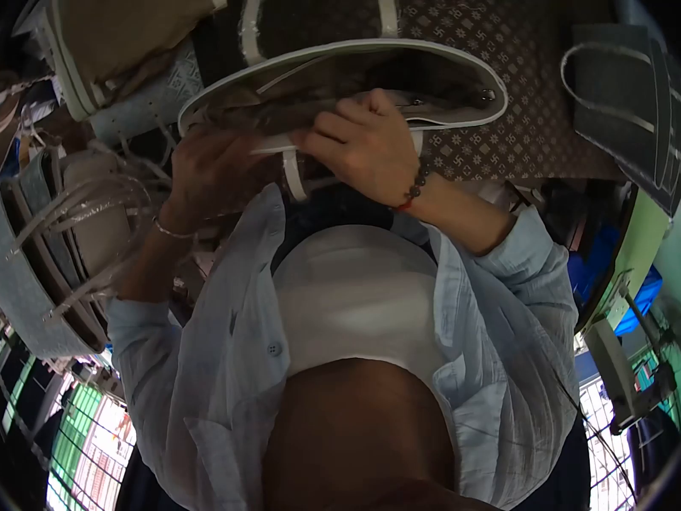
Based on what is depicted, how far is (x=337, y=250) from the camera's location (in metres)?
0.309

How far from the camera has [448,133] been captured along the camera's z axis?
0.459 m

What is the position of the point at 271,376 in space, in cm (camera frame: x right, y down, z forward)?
(-4.7, 8.4, 16.4)

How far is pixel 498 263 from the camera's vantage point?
246mm

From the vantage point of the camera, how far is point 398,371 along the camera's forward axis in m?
0.162

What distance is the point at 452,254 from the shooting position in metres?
0.199

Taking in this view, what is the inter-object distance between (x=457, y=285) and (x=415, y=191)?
9.5 centimetres

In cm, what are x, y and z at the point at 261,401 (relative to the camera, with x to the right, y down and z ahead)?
(-5.0, 9.5, 14.7)

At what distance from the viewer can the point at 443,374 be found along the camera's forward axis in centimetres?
14.5

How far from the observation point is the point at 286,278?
1.071ft

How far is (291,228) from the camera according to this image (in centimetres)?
42.1

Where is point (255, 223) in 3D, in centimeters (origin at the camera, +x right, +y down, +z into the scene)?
(-12.5, -4.8, 37.3)

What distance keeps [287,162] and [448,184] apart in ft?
0.542

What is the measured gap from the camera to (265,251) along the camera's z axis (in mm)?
282

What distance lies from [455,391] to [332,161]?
20.0 centimetres
